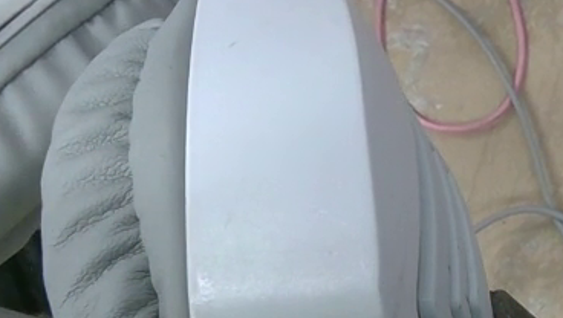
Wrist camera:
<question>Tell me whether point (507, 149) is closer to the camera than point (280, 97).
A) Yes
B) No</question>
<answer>B) No</answer>
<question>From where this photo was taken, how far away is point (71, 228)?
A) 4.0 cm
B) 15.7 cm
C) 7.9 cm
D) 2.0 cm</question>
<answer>C) 7.9 cm</answer>
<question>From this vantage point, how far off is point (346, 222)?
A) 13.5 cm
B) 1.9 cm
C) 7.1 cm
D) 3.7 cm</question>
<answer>C) 7.1 cm</answer>
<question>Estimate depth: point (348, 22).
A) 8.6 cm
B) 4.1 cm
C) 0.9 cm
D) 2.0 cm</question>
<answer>A) 8.6 cm</answer>
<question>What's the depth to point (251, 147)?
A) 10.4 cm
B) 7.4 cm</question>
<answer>B) 7.4 cm</answer>
